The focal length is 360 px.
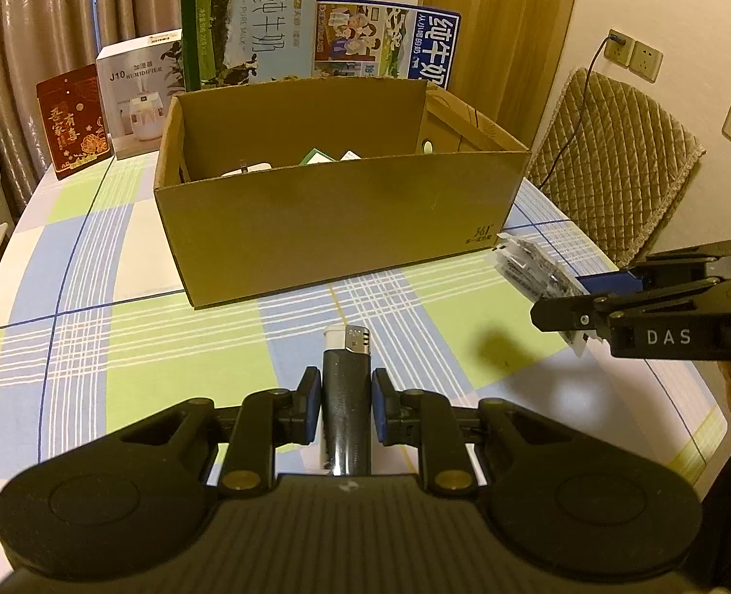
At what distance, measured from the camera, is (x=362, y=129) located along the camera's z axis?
45.8cm

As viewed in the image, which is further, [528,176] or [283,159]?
[528,176]

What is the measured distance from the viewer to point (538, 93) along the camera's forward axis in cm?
85.5

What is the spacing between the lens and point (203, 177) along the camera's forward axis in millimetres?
422

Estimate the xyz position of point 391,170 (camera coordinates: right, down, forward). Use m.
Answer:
(0.020, -0.098, 0.268)

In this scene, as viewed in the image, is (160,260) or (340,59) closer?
(160,260)

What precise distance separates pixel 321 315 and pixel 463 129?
0.281 meters

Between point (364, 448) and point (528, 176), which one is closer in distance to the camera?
point (364, 448)

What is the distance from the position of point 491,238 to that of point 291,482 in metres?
0.388

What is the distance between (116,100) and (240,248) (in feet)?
1.271

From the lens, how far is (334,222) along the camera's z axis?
11.41 inches

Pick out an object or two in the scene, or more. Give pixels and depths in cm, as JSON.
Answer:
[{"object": "bench", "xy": [90, 291], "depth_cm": 29.8}, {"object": "humidifier box", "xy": [134, 106], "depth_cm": 40.9}, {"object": "quilted chair", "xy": [620, 150], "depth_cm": 67.6}]

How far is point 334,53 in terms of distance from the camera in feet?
1.713

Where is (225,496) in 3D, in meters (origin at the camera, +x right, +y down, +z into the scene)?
(-0.025, 0.037, 0.056)

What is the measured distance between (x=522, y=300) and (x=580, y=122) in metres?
0.726

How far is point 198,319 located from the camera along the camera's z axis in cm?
30.0

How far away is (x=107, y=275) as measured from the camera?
12.39 inches

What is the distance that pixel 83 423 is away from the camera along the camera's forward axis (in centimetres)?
21.3
